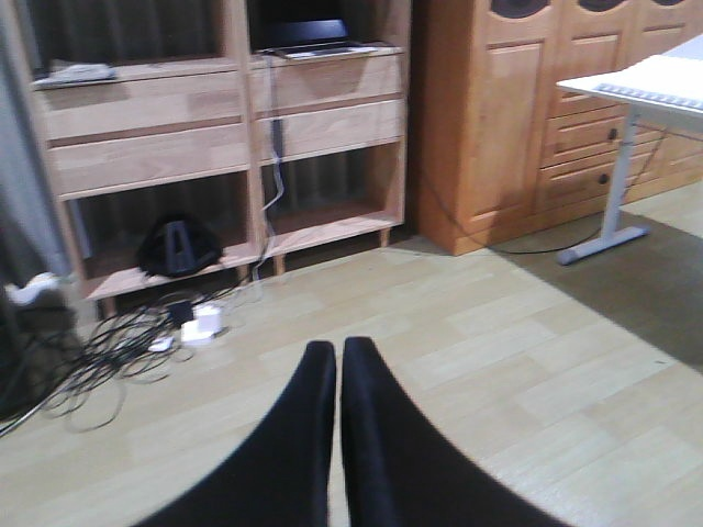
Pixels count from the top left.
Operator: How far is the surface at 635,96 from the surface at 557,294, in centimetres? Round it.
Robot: 66 cm
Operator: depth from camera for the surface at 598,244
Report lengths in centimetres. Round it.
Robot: 207 cm
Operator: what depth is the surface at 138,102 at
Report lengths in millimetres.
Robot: 1527 mm
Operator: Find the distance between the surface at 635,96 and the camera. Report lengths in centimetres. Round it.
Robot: 158 cm
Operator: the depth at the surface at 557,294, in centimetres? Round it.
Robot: 184 cm
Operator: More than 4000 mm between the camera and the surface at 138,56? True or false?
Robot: false
